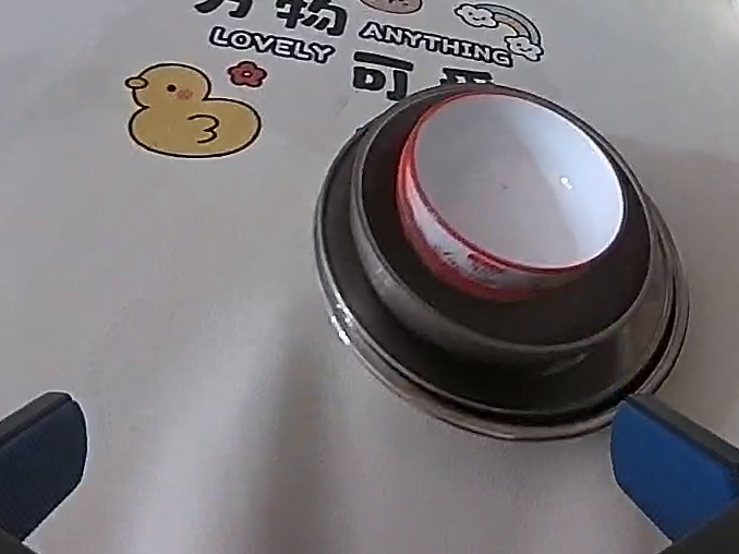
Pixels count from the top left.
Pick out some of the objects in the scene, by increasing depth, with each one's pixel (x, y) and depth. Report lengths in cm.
- round metal pan: [580, 397]; 29.7 cm
- dark metal bowl: [630, 281]; 30.0 cm
- red and white bowl: [500, 195]; 30.2 cm

